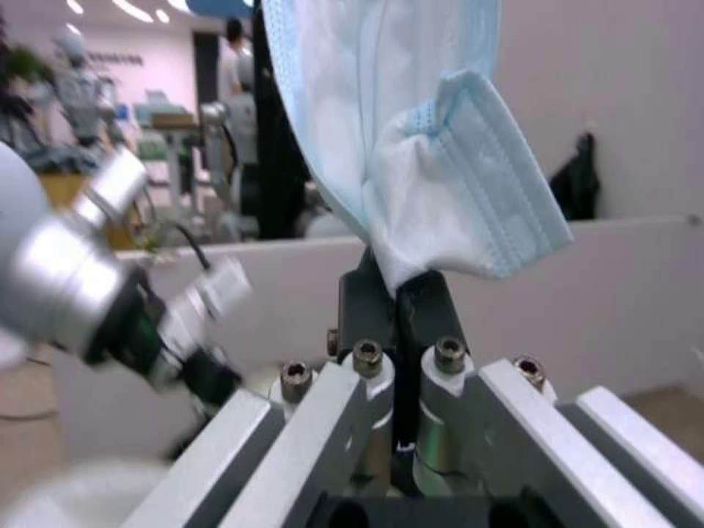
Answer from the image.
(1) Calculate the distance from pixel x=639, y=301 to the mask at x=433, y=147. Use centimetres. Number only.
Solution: 119
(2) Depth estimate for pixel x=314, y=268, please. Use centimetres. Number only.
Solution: 75
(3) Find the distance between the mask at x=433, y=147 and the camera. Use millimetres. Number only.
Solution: 116
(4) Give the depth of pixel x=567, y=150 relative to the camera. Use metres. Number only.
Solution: 1.61
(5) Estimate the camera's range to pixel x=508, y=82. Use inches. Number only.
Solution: 76
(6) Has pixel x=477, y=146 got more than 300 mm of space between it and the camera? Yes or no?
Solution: No.
